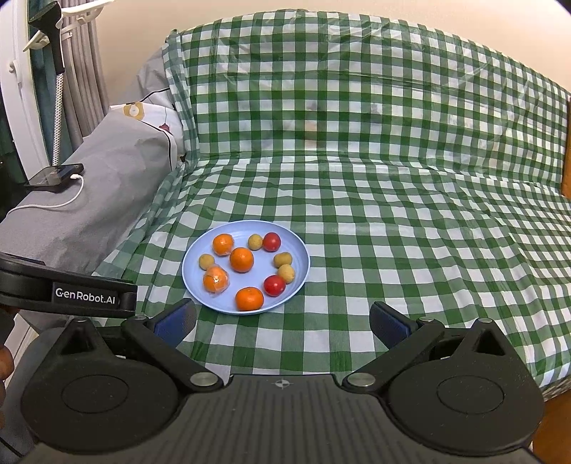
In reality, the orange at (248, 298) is 3.7 cm wide.
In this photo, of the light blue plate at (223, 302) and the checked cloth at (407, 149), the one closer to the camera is the light blue plate.
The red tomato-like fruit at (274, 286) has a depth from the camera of 36.9 cm.
